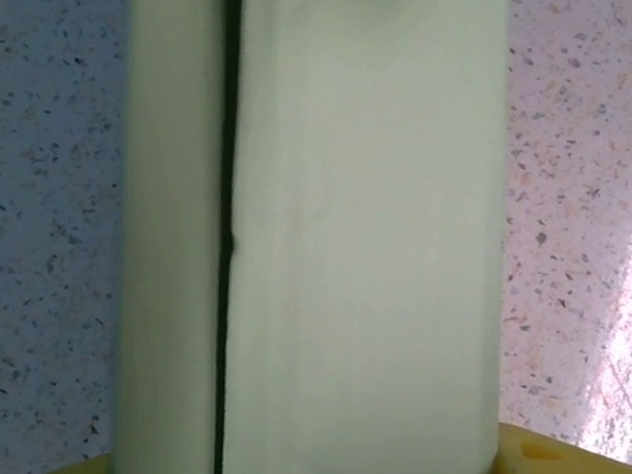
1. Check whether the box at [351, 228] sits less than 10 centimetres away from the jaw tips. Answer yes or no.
yes
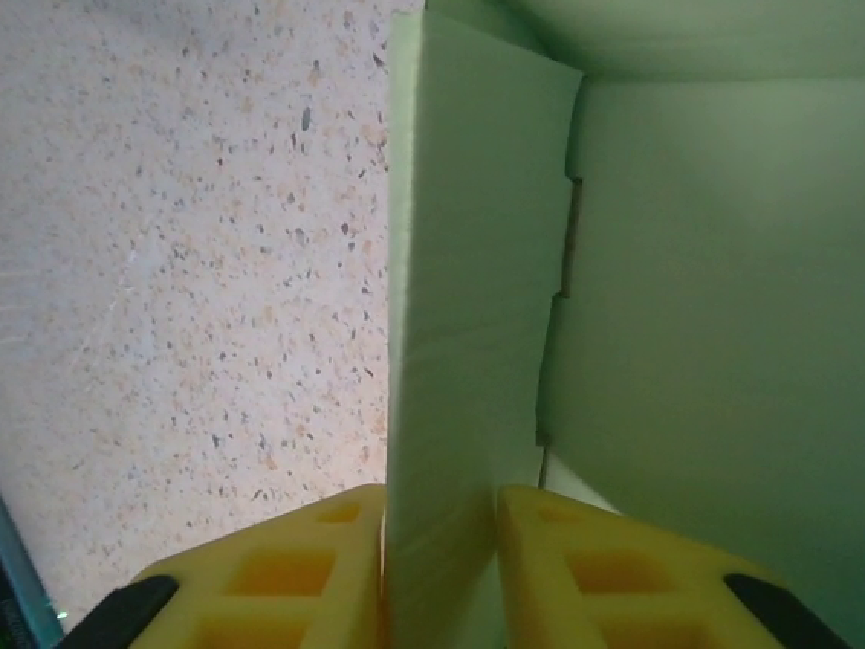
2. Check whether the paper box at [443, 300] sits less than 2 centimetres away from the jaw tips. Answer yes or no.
no
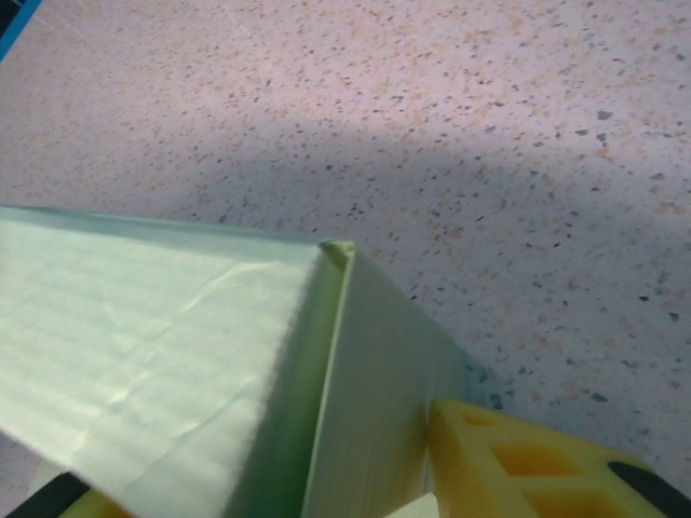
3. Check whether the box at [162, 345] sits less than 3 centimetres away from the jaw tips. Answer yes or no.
no
